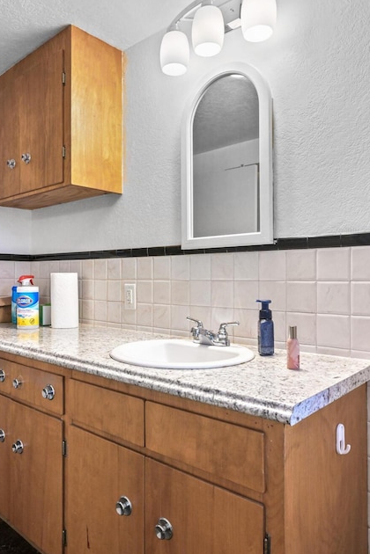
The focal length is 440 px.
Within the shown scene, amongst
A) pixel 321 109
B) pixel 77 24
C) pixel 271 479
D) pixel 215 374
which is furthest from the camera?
pixel 77 24

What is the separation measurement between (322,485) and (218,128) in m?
1.28

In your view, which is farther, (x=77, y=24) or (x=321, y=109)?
(x=77, y=24)

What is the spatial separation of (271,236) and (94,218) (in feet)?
3.55

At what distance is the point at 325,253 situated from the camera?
1.50 meters

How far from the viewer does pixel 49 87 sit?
6.64 ft

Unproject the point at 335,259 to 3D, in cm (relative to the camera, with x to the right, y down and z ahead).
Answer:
(49, -6, 148)

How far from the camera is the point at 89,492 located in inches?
56.5

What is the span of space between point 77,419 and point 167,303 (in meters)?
0.66

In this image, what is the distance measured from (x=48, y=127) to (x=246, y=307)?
1255mm

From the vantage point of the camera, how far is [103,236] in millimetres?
2274

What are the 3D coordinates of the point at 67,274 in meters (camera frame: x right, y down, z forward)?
(-0.59, -0.01, 2.18)

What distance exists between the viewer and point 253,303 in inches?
66.1

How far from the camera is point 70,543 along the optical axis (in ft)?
4.99

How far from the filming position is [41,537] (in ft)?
5.39

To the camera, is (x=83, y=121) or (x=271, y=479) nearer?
(x=271, y=479)

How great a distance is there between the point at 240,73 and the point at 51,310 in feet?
4.67

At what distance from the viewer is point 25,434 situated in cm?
170

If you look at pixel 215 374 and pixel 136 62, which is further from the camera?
pixel 136 62

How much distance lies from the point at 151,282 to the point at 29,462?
0.88m

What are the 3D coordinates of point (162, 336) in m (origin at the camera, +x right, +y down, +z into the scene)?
(-0.10, 0.26, 1.96)

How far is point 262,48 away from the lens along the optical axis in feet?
5.35

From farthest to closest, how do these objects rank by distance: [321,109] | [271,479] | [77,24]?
[77,24], [321,109], [271,479]
